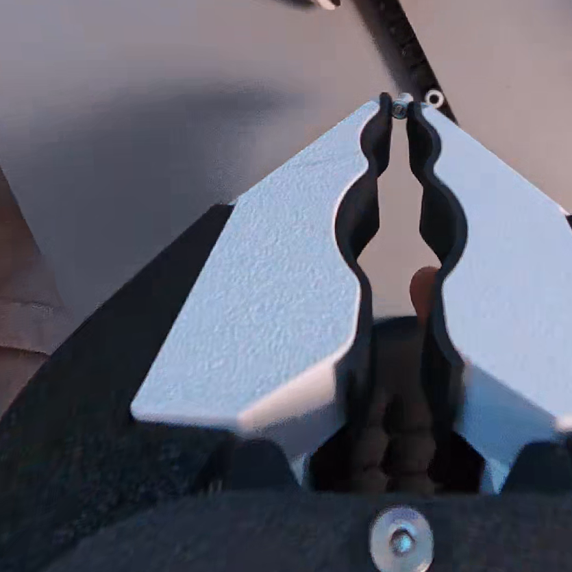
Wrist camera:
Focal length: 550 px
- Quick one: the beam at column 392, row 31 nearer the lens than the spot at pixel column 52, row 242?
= Yes
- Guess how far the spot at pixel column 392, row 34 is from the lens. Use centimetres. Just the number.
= 16.4
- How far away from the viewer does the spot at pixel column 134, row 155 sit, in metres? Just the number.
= 0.210
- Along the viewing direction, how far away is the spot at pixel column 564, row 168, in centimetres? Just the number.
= 16.6
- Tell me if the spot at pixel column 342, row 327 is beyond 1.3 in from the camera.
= Yes
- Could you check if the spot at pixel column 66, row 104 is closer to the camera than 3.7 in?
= No
